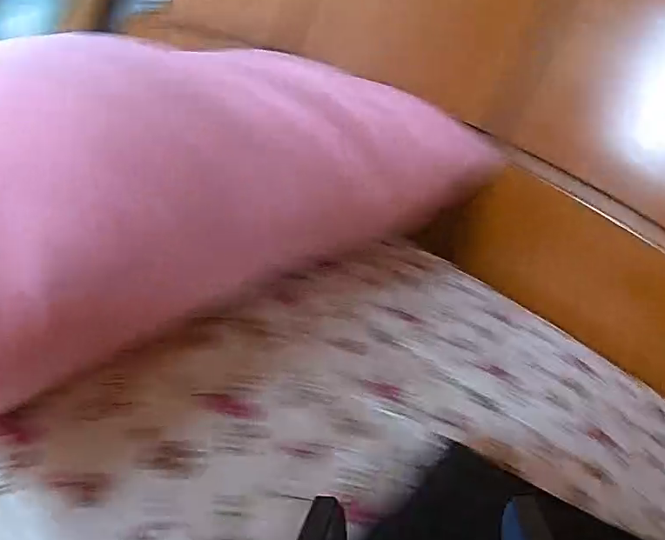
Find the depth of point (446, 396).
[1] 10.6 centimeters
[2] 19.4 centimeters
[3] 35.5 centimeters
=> [3] 35.5 centimeters
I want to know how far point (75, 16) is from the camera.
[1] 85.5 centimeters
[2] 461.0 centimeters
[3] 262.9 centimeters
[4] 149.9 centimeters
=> [4] 149.9 centimeters
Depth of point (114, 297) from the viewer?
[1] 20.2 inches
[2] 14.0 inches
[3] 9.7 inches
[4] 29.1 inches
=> [3] 9.7 inches
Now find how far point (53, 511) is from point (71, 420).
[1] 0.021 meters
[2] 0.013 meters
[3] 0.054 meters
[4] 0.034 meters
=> [3] 0.054 meters
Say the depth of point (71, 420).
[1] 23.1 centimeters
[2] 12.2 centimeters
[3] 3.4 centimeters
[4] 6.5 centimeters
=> [1] 23.1 centimeters
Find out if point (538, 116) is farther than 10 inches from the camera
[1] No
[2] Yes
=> [2] Yes
